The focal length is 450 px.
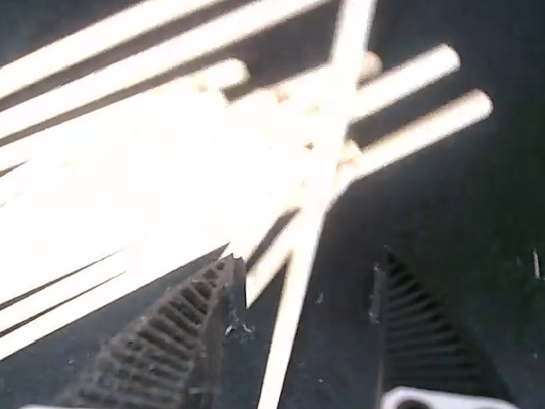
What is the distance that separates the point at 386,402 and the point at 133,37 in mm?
100

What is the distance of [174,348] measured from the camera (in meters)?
0.098

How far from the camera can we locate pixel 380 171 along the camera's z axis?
12.5 centimetres

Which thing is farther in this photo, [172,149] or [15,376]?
[15,376]

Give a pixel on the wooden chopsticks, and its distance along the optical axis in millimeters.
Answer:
(155, 162), 124 millimeters

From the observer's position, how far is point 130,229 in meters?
0.131

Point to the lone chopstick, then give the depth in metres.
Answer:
[280,359], 0.145 metres

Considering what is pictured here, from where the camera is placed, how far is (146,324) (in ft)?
0.343

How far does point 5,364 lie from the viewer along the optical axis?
0.147 meters

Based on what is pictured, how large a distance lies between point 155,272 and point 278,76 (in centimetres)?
6.6

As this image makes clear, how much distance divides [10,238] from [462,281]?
13.2 centimetres

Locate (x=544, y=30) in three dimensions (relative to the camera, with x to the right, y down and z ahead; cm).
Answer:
(6.9, -4.4, 11.3)

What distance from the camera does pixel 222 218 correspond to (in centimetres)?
12.9

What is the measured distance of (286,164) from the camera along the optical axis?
0.406ft

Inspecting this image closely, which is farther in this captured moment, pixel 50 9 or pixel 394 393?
pixel 50 9

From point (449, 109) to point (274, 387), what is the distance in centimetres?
10.1

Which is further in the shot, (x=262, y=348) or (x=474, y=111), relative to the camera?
(x=262, y=348)

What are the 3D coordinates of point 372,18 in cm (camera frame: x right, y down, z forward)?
(2.5, -4.6, 11.3)

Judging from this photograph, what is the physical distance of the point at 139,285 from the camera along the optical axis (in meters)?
0.137
